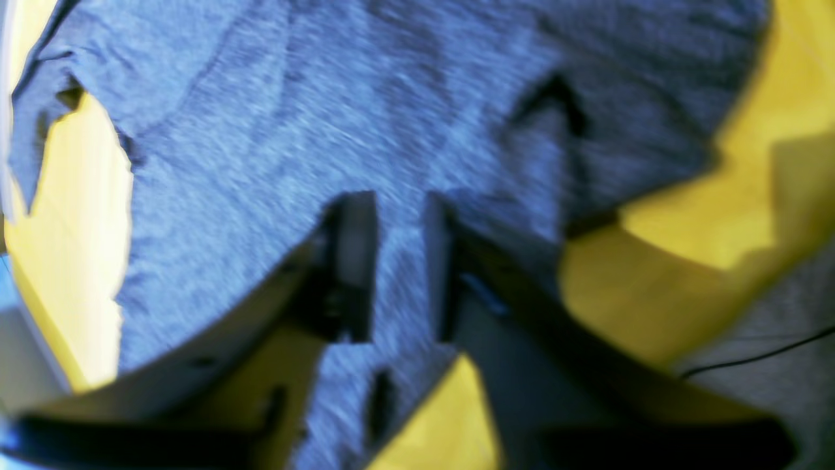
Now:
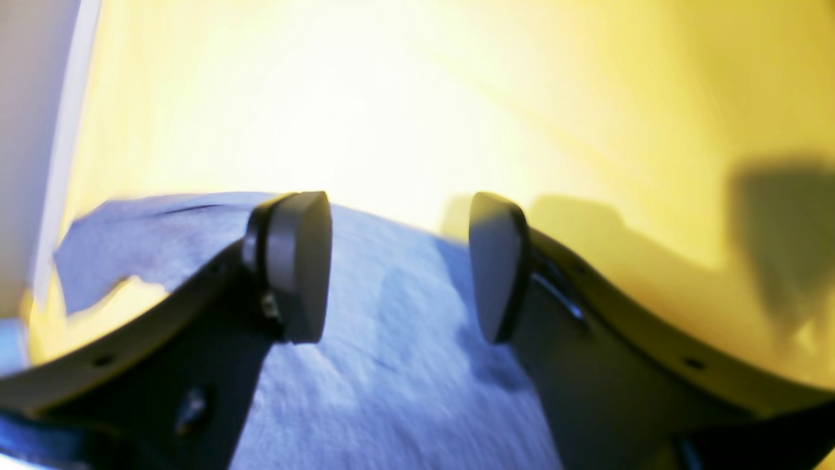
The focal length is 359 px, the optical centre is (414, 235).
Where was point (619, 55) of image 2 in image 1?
out of view
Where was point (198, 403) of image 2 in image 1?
on the gripper
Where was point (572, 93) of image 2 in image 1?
out of view
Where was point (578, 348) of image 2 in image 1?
on the gripper
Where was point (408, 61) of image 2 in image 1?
out of view
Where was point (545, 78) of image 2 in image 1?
out of view
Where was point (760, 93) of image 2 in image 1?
out of view
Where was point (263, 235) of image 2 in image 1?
on the gripper
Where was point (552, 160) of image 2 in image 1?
out of view
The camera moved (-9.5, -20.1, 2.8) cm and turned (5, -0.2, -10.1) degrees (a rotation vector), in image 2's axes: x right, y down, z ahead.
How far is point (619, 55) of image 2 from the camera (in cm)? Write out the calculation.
Same point in image 1: out of view, so can't triangulate
Depth ~ 13.6 cm
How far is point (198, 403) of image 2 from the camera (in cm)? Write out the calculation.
Same point in image 1: it moves with the camera, so can't triangulate
Depth ~ 6.6 cm
